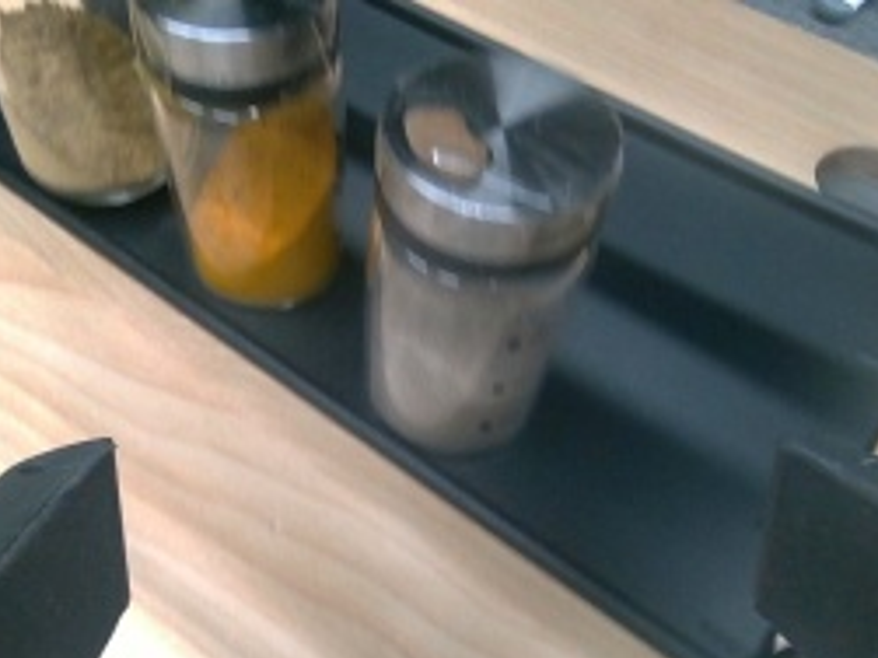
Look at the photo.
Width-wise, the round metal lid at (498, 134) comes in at 0.056 metres.
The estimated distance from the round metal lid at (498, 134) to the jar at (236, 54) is 0.072 metres.
